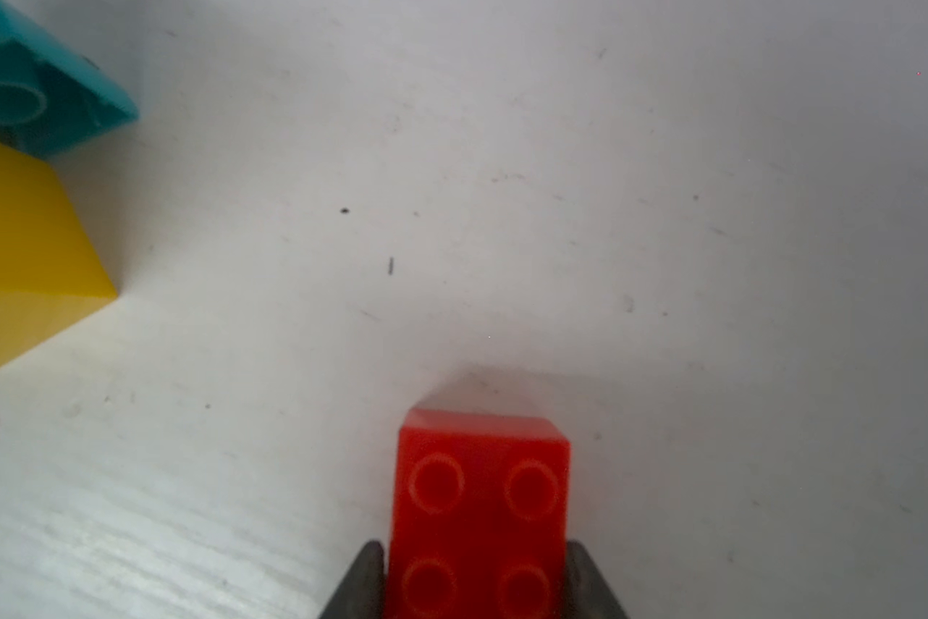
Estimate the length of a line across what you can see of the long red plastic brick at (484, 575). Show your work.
Actual size ~ 2.9 cm
Edges: (388, 568), (561, 581)
Size in pixels = sqrt((561 - 388)**2 + (581 - 568)**2) = 173 px
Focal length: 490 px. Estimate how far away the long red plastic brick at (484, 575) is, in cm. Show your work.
Depth = focal length * actual size / size in pixels = 490 * 2.9 / 173 = 8.2 cm
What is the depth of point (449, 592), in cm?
8.0
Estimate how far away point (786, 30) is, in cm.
11.5
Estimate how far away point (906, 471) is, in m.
0.111
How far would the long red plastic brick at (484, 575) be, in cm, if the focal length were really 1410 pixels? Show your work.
Depth = focal length * actual size / size in pixels = 1410 * 2.9 / 173 = 23.6 cm
